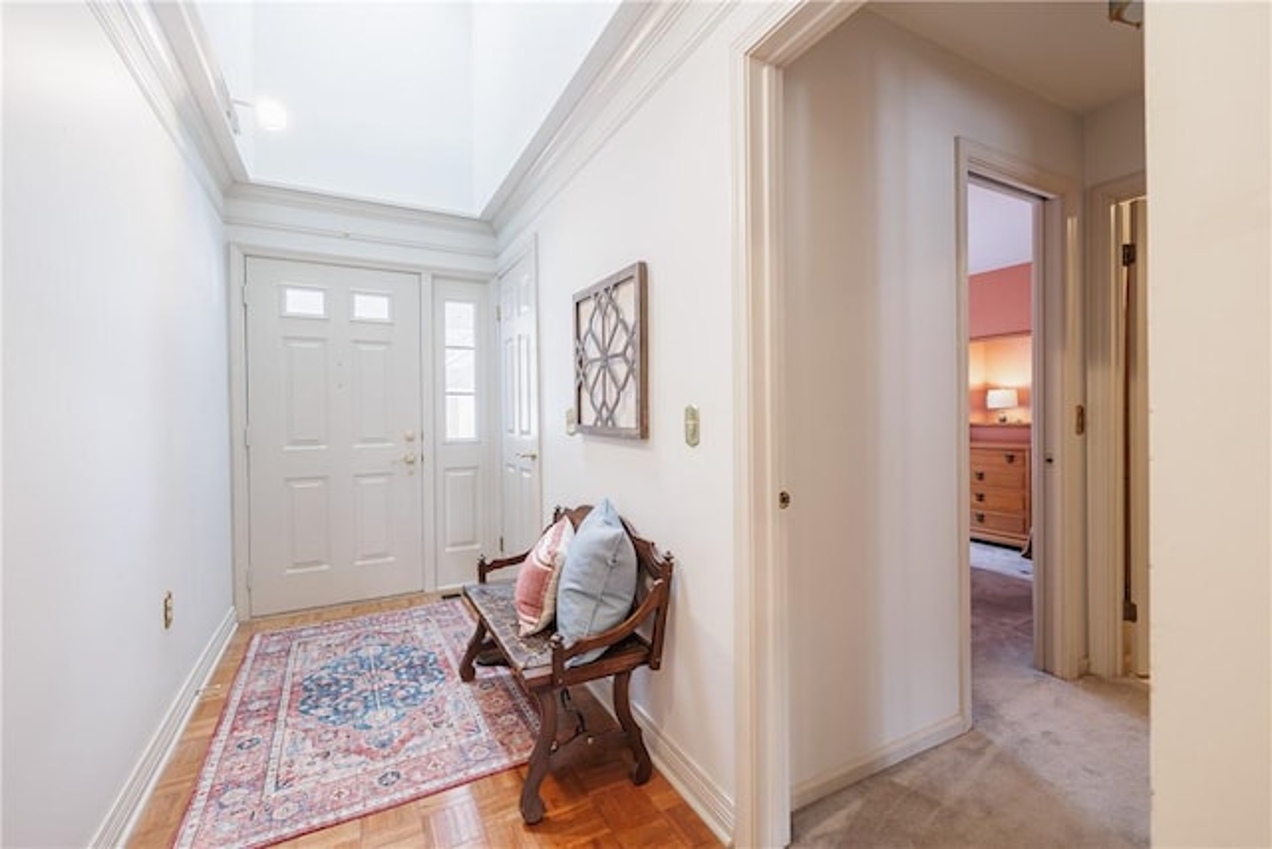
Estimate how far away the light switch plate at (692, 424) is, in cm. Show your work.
Opposite edges: (691, 405), (691, 447)
Actual span ≈ 12.8 cm
Span in pixels = 447 - 405 = 42 px
Focal length ≈ 560 px
Distance = focal length · actual span / span in pixels = 560 · 12.8 / 42 = 170.7 cm
